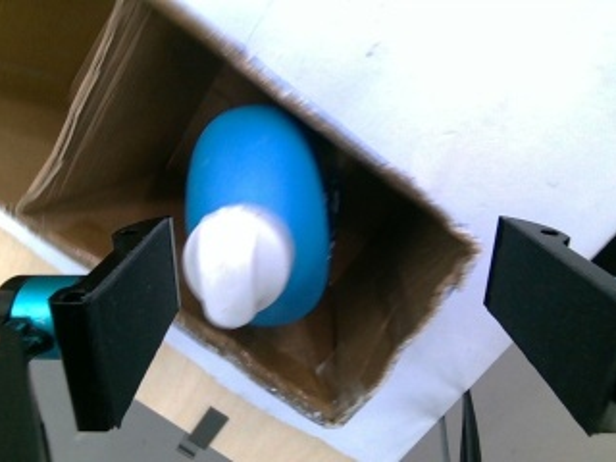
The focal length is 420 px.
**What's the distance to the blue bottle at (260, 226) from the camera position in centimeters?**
12.2 cm

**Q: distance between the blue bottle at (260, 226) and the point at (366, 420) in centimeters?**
29.8 cm

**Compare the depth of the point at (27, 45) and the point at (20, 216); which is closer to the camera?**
the point at (20, 216)

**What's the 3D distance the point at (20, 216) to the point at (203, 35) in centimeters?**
9.6 cm

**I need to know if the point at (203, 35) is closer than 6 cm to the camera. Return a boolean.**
false

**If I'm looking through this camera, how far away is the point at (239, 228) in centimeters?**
12.0 cm

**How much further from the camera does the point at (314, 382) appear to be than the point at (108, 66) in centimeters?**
4.0 cm

